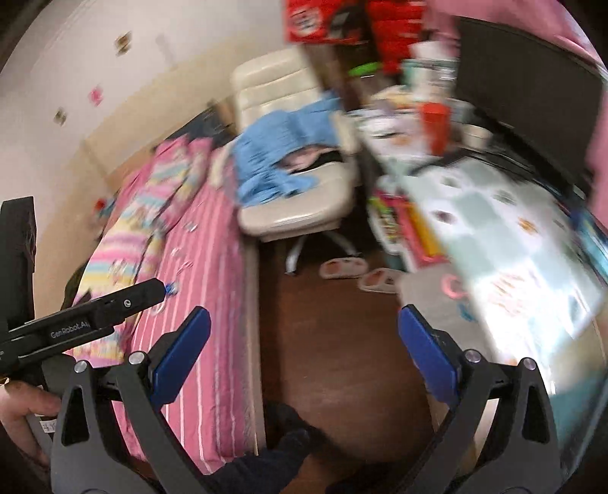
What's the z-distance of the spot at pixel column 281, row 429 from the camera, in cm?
Approximately 78.7 centimeters
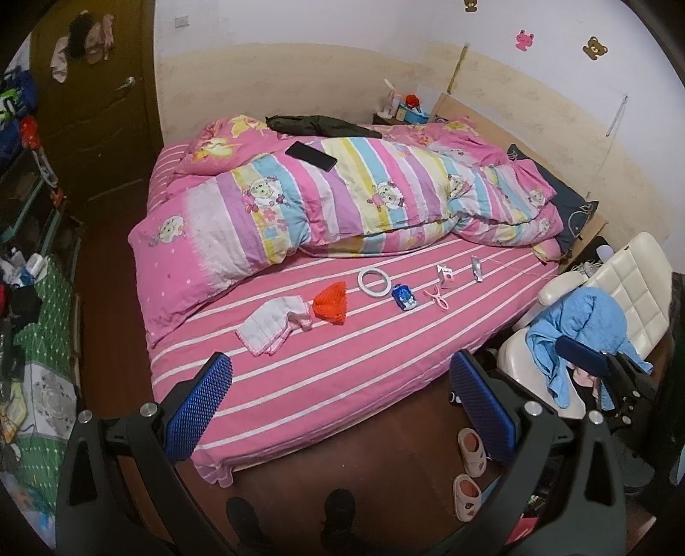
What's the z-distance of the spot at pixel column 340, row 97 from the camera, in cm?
Approximately 169.8 centimeters
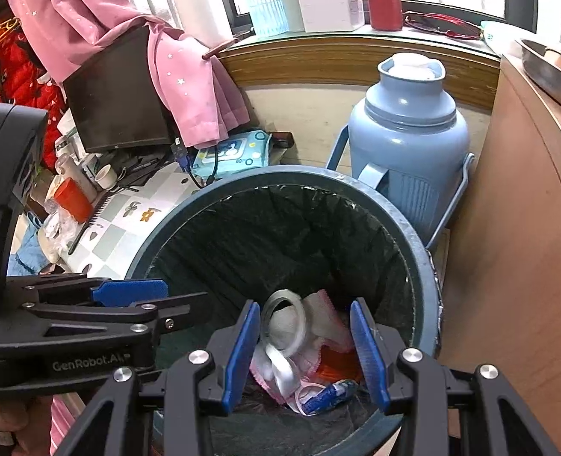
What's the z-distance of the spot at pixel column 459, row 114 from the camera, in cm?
Approximately 22.3 centimeters
